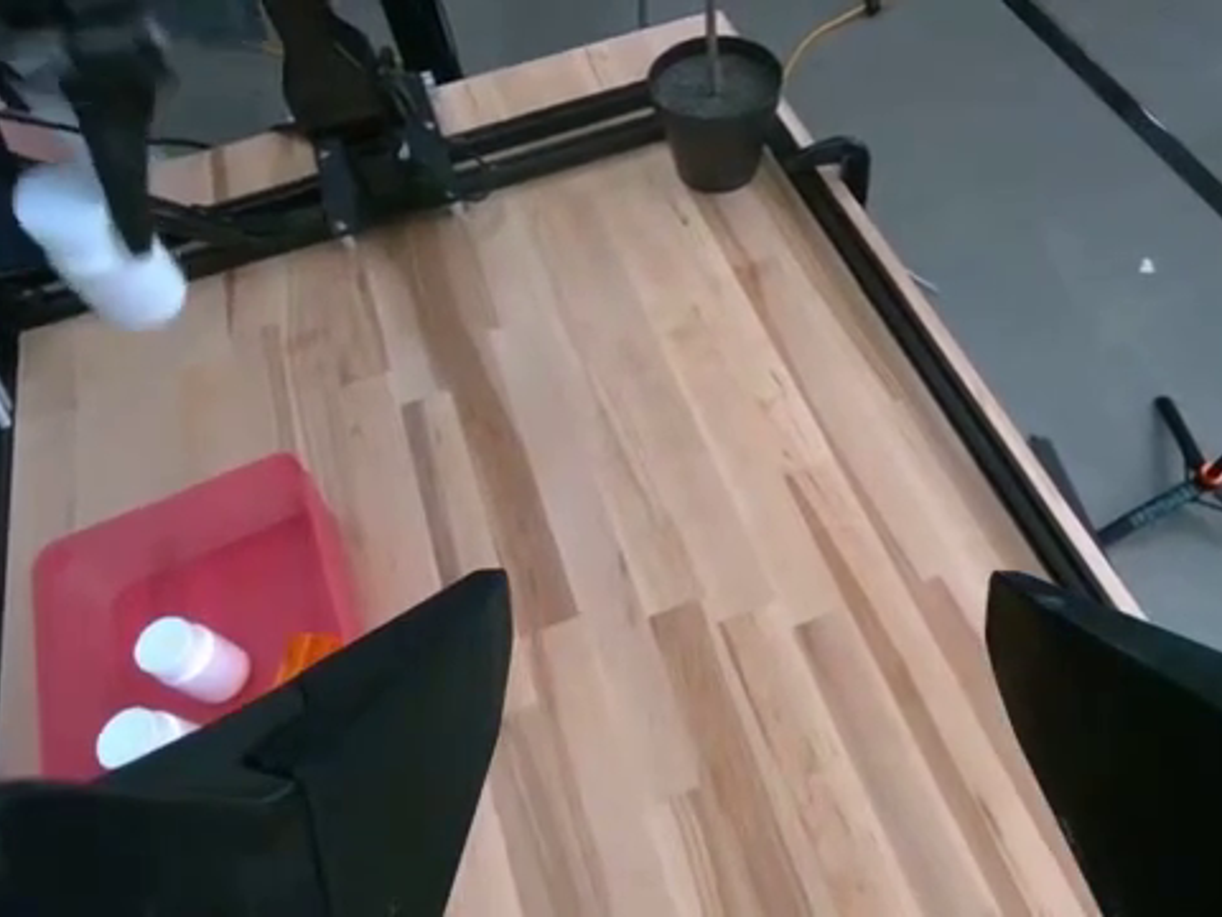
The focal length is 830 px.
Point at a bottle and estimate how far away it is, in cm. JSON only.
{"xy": [192, 661], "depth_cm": 52.3}
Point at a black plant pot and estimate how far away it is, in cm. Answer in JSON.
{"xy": [716, 123], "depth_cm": 71.3}
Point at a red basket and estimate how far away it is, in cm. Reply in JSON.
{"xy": [225, 559], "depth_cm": 62.3}
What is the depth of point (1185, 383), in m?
1.668
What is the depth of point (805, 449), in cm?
64.7
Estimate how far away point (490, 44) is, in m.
2.352
